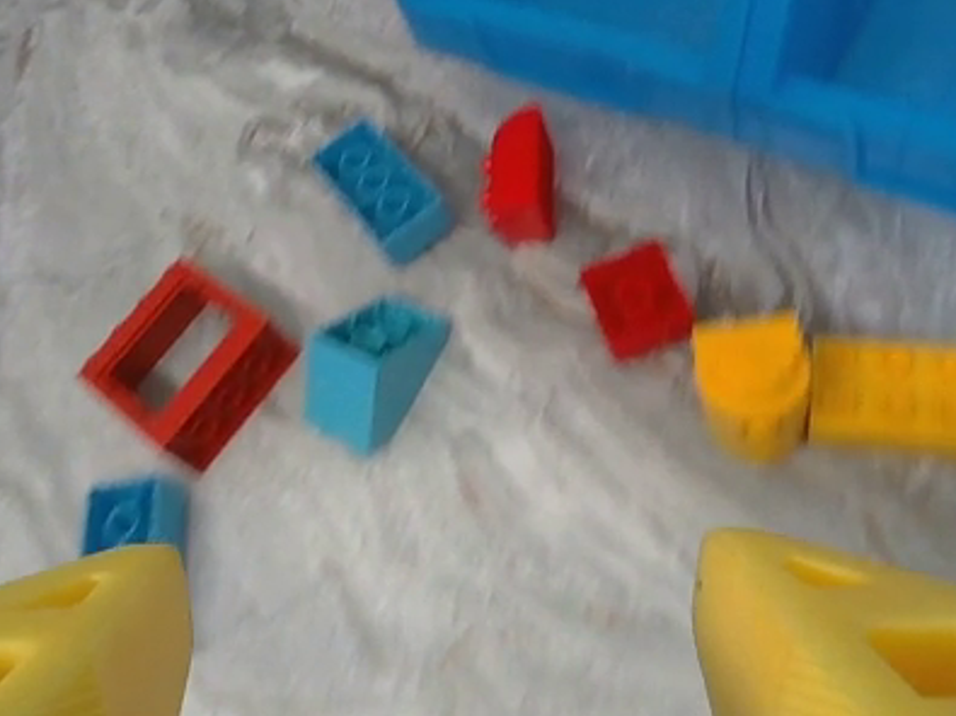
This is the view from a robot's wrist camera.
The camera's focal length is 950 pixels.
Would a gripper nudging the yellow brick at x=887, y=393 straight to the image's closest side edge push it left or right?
Right.
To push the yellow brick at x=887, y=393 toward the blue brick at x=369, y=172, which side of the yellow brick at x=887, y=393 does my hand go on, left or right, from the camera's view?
Right.
